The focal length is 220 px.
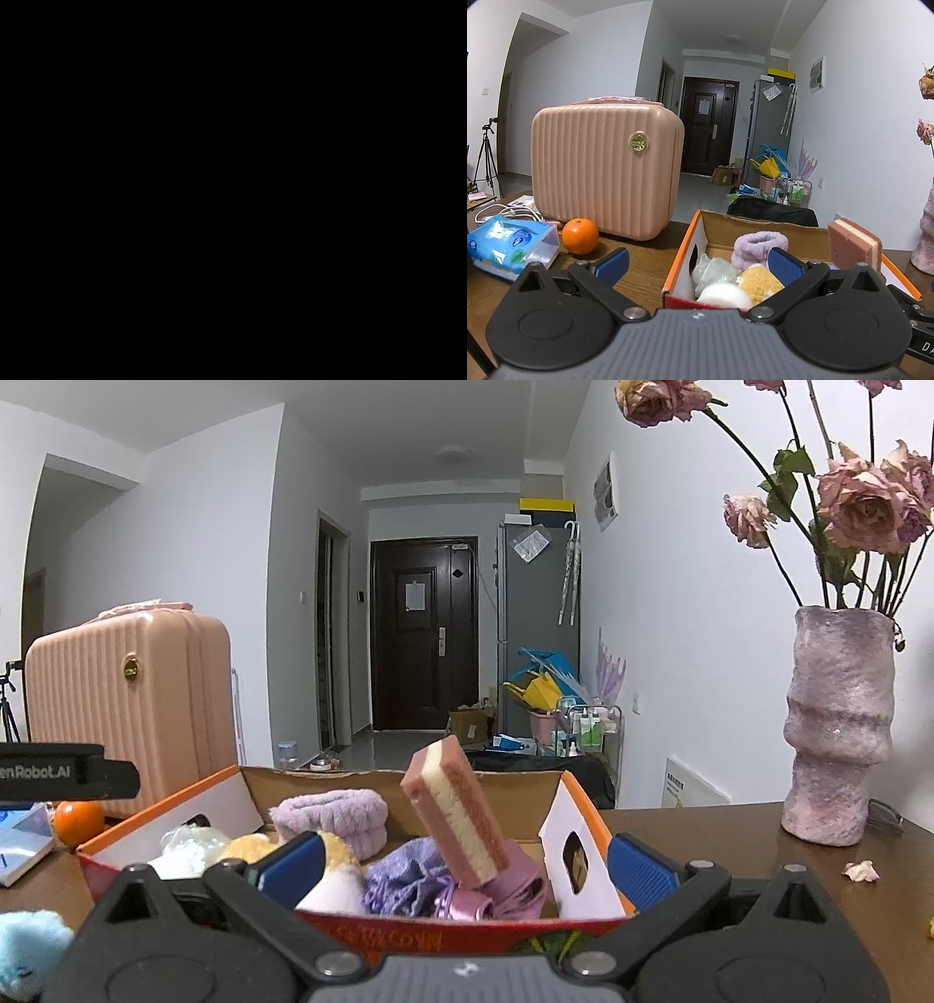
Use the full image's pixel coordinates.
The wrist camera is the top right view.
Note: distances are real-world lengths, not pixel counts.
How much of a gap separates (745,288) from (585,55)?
324.9 cm

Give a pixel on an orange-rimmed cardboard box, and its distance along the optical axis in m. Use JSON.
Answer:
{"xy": [685, 248], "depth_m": 0.250}

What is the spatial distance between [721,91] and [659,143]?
176.62 inches

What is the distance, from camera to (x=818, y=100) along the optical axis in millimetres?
1723

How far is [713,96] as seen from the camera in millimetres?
4291

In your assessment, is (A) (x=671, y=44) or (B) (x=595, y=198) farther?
(A) (x=671, y=44)

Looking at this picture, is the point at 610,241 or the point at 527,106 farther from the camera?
the point at 527,106

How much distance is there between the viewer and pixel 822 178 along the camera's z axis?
5.217 feet

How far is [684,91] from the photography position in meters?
4.328

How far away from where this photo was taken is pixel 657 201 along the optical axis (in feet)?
1.129

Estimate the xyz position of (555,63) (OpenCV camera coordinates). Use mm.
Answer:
(-2140, -1965, 2274)

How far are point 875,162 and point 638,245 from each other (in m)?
1.193

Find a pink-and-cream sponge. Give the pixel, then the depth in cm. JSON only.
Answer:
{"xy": [855, 245], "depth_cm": 21.5}

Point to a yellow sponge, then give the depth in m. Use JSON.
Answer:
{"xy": [761, 282], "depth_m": 0.224}

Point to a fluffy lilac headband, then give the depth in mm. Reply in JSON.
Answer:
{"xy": [758, 245], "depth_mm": 313}

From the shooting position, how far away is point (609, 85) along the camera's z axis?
2.314 meters

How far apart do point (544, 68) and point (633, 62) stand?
5.446 ft

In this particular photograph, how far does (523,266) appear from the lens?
0.628ft

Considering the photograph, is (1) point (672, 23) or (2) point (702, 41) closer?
(1) point (672, 23)

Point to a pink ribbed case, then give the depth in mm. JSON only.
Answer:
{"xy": [603, 172], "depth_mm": 333}

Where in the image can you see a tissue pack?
[510, 248]

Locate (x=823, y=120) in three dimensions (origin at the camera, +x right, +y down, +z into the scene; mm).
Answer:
(1095, -664, 1618)

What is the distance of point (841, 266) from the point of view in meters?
0.259
